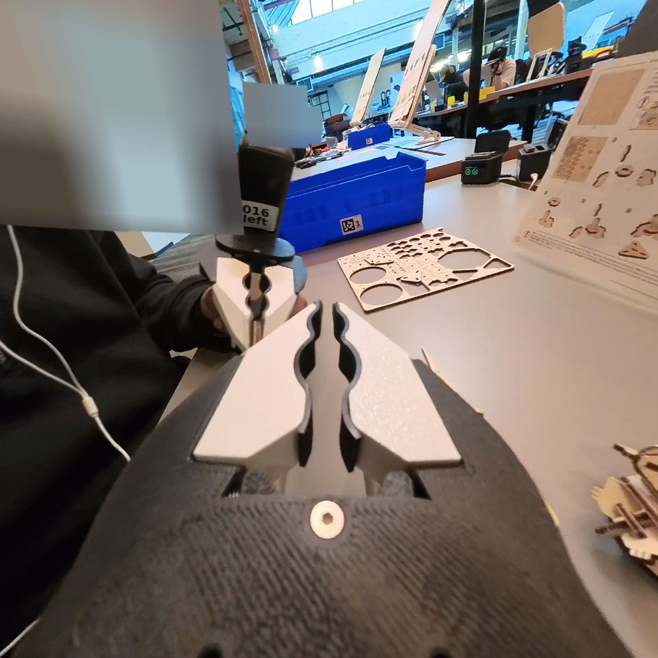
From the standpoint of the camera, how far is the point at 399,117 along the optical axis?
3.694 feet

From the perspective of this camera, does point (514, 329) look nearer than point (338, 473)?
No

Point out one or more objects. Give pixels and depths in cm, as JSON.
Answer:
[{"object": "blue plastic bin", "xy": [355, 203], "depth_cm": 49.3}, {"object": "printed instruction sheet", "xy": [598, 171], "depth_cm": 26.0}]

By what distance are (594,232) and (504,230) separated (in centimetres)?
15.4

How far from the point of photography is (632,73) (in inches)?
9.15

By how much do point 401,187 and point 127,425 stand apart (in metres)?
0.510

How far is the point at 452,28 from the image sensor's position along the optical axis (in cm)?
483.4

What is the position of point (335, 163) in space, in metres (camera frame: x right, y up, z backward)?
(0.034, 0.842, -1.403)

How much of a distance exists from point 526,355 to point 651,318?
0.105m

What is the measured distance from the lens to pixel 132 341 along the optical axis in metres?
0.341

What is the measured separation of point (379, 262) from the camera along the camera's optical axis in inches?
16.33

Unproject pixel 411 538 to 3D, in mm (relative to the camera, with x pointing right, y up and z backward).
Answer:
(14, -36, -47)

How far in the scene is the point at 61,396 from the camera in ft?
0.755

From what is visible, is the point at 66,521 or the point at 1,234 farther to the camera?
the point at 1,234

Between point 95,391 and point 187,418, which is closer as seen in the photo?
point 187,418

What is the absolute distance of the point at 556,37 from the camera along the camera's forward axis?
1.843 m

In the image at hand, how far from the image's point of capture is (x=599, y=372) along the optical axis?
0.198m

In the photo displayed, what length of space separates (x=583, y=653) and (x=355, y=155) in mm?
1723
